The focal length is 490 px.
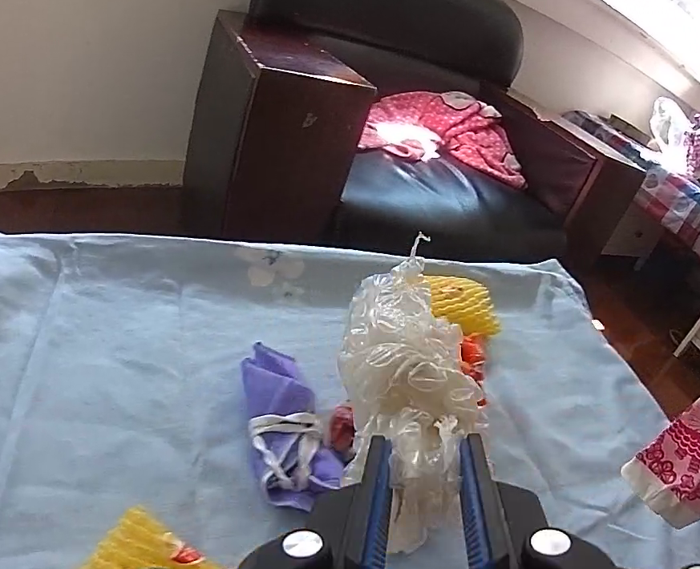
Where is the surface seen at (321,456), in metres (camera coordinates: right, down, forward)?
(-0.015, 0.080, 0.221)

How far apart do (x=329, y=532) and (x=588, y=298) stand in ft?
5.603

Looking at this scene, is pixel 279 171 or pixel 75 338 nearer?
pixel 75 338

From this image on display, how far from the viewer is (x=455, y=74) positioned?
126.0 cm

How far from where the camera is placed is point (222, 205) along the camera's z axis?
0.748 meters

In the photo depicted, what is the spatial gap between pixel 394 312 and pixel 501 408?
18.1cm

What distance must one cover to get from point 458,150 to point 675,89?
5.023 ft

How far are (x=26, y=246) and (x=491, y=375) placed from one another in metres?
0.338

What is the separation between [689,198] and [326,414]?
1.610 metres

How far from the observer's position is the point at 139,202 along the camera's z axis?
4.279 ft

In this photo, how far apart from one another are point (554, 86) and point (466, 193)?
103.0 cm

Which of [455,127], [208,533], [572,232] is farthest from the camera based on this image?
[455,127]

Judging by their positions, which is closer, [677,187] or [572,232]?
[572,232]

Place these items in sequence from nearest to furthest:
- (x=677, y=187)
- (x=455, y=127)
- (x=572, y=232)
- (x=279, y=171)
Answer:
(x=279, y=171) < (x=572, y=232) < (x=455, y=127) < (x=677, y=187)

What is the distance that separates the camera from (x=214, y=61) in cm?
102.4

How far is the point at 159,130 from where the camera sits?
129.0 cm

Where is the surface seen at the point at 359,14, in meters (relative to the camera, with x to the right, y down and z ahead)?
(0.001, -0.672, 1.100)

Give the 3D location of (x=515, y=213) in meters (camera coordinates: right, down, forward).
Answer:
(0.341, -0.153, 0.990)

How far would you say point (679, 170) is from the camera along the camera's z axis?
150.5 cm

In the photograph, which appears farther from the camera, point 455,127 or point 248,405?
point 455,127

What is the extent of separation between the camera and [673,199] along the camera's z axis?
140.7 cm

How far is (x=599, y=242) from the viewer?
1.084 meters

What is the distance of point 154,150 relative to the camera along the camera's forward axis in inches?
52.11
